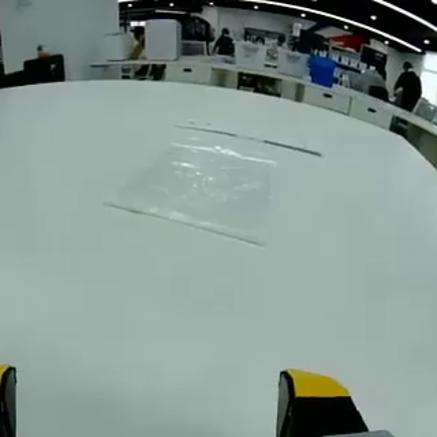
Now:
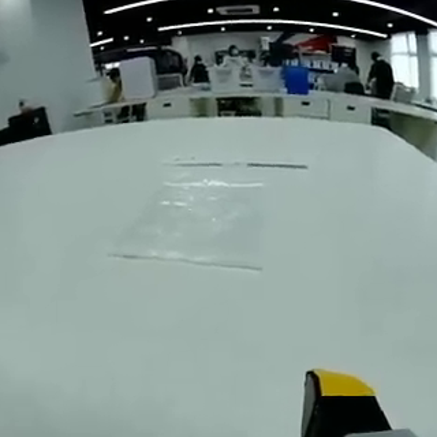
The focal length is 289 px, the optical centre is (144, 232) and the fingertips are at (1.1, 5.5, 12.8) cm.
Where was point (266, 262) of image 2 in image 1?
[269, 240]
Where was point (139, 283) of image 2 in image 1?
[137, 239]
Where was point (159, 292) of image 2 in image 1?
[156, 252]
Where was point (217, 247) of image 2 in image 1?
[221, 216]
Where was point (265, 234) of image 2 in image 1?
[272, 211]
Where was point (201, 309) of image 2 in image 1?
[197, 275]
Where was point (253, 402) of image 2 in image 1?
[238, 384]
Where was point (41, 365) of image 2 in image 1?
[27, 314]
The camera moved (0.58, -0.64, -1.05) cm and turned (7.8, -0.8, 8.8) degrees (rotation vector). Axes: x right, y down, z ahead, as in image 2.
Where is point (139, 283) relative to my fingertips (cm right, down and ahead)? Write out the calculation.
In image 1: (137, 239)
Lens distortion: small
With the camera's turn undone = (137, 239) rotated by (-7.8, 0.8, -8.8) degrees = (145, 279)
Shift in x = 145 - 139 = 6 px, too small to triangulate
Estimated depth ≈ 28.4 cm
Right of the camera = (x - centre x) × depth / focal length = (139 - 144) × 28.4 / 289 = -0.5 cm
Down from the camera = (y - centre y) × depth / focal length = (283 - 232) × 28.4 / 289 = 5.0 cm
From the fingertips = (right, down, depth) - fingertips = (-0.5, 5.0, 28.4) - (1.1, 5.5, 12.8) = (-1.6, -0.5, 15.6) cm
Between the fingers? no
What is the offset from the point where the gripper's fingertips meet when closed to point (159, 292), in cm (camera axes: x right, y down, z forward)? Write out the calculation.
In image 1: (156, 252)
Lens distortion: small
With the camera's turn undone = (156, 252) rotated by (-7.8, 0.8, -8.8) degrees = (166, 290)
Shift in x = 166 - 159 = 7 px, too small to triangulate
Estimated depth ≈ 26.6 cm
Right of the camera ≈ 1.3 cm
Down from the camera ≈ 5.7 cm
From the fingertips = (right, down, depth) - fingertips = (1.3, 5.7, 26.6) - (1.1, 5.5, 12.8) = (0.2, 0.2, 13.8) cm
Between the fingers? no
